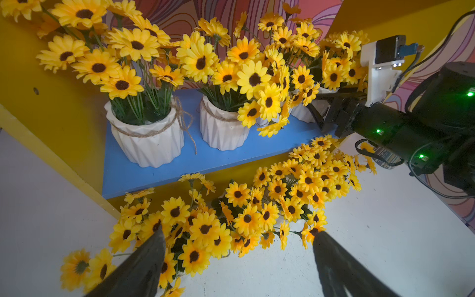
Any idea how wide the white pot seen at 225,135 is? Answer in centimeters. Digits only. 8
How far is it from the blue board seen at 126,177 over to the white pot seen at 225,135? Answer in centimeters. Digits only. 15
Which is further into the scene, the sunflower pot seen at 299,111 or the blue board seen at 126,177? sunflower pot
